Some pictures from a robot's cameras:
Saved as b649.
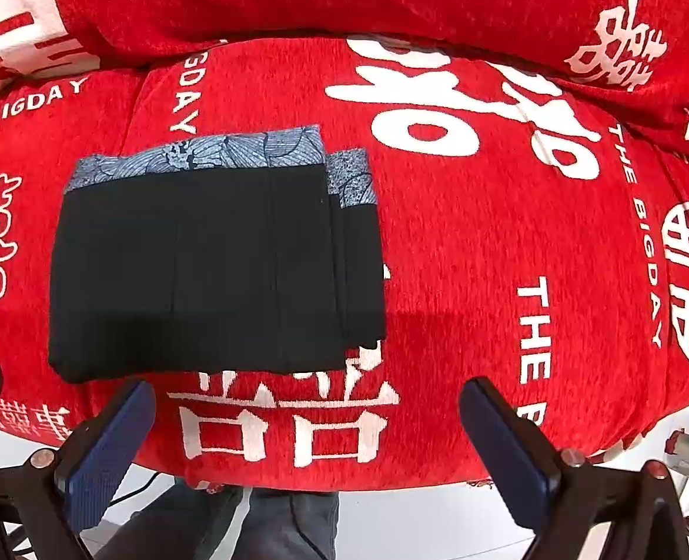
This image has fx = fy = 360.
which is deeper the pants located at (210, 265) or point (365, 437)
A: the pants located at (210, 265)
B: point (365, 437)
B
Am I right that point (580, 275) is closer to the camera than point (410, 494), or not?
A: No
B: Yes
B
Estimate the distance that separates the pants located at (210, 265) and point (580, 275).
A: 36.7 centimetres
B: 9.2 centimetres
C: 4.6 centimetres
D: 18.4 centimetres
A
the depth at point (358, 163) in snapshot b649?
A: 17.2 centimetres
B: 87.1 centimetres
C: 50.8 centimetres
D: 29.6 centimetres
D
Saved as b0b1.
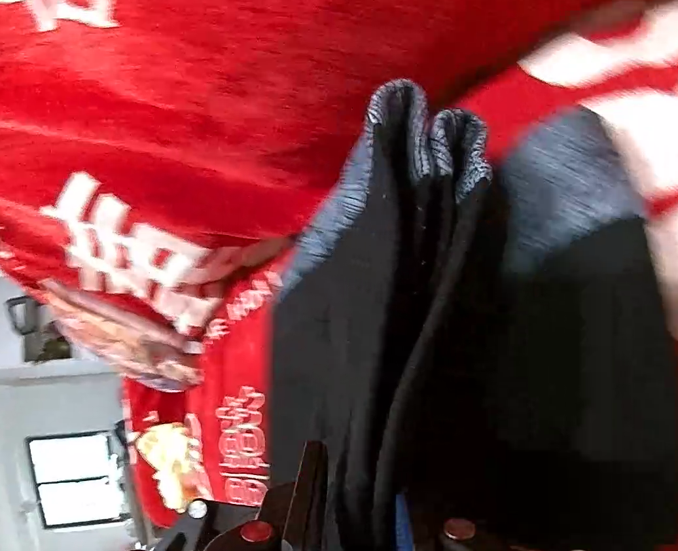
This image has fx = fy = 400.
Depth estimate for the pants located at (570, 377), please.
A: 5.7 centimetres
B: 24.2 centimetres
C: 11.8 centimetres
C
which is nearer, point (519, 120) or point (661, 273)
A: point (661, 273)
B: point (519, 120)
A
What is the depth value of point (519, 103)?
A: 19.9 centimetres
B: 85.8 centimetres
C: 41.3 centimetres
A
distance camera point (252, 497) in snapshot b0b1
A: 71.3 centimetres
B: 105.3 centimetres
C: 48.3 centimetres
C
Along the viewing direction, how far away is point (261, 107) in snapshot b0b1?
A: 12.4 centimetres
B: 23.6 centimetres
B
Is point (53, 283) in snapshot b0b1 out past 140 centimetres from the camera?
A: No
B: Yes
A
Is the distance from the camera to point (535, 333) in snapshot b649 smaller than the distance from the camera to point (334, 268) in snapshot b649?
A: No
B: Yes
A
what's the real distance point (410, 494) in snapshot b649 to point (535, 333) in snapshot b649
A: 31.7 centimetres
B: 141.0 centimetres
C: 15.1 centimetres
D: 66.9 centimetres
D
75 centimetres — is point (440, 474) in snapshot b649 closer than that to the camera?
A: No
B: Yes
B
